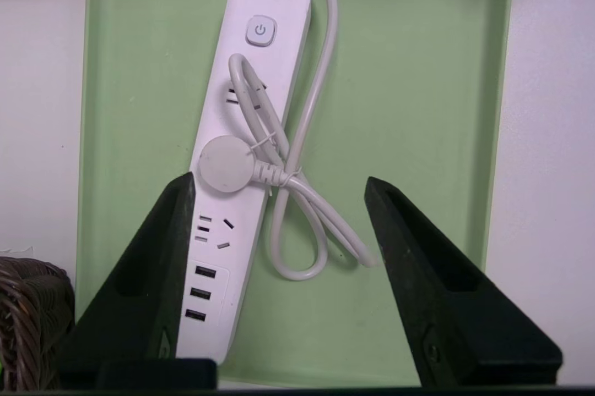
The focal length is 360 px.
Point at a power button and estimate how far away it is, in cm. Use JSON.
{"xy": [261, 23], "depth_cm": 20.6}
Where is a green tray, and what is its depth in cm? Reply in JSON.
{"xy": [406, 121], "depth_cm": 23.0}
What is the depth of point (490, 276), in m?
0.23
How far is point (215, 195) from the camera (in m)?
0.21
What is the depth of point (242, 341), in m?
0.25
